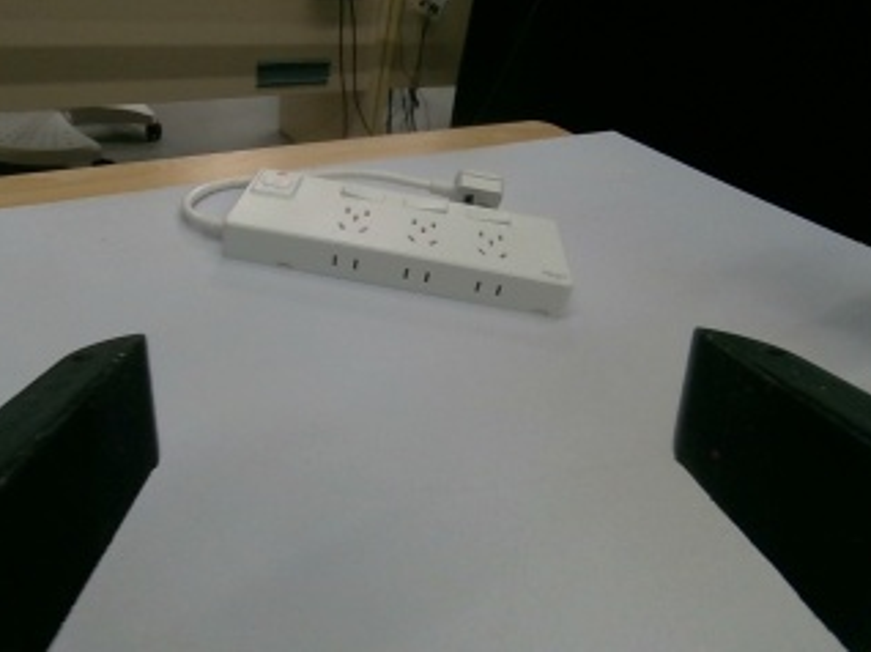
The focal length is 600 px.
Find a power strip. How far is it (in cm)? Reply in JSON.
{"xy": [310, 223], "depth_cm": 37.1}
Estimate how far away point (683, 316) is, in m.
0.385
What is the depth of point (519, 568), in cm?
22.7
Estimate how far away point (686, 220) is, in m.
0.507
